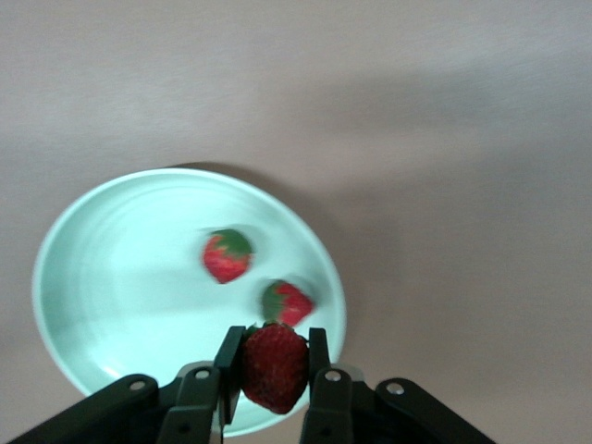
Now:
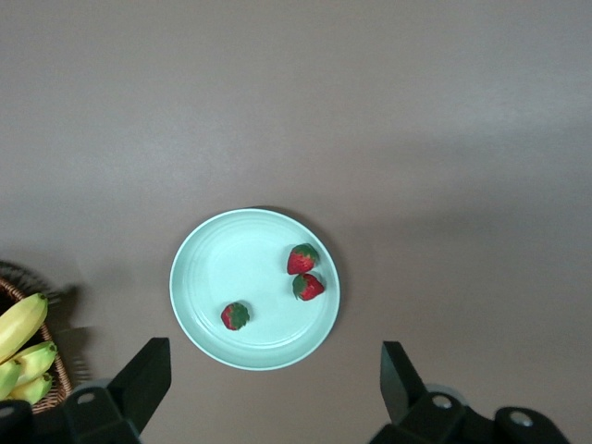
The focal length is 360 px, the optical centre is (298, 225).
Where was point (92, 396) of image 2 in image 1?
on the gripper
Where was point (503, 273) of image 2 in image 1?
out of view
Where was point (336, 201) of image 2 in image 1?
[337, 151]
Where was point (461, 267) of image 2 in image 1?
[548, 265]
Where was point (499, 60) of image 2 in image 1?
out of view
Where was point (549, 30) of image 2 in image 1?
out of view
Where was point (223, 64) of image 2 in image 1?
out of view
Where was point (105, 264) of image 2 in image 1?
out of view
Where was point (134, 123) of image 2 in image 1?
out of view
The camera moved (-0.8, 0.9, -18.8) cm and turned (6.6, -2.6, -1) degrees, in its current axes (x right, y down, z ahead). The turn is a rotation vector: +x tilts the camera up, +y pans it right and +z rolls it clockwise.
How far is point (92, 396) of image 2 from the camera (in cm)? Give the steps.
In image 1: it moves with the camera, so can't triangulate
Depth by eye ≈ 10.4 cm
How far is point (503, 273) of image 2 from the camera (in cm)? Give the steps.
In image 1: out of view, so can't triangulate
Depth by eye ≈ 42.0 cm
